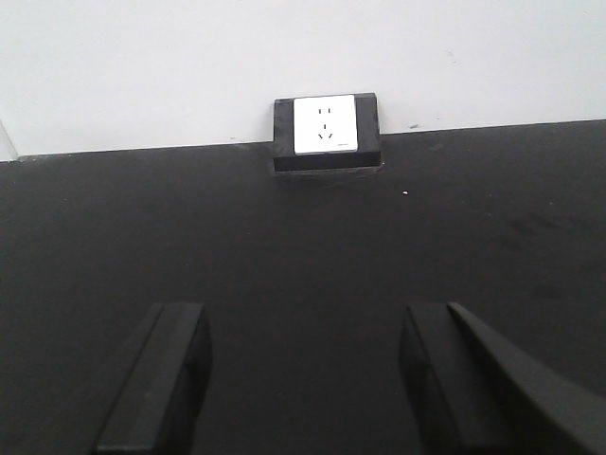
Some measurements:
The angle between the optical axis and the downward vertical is 50 degrees.
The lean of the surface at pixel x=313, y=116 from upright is 59 degrees.
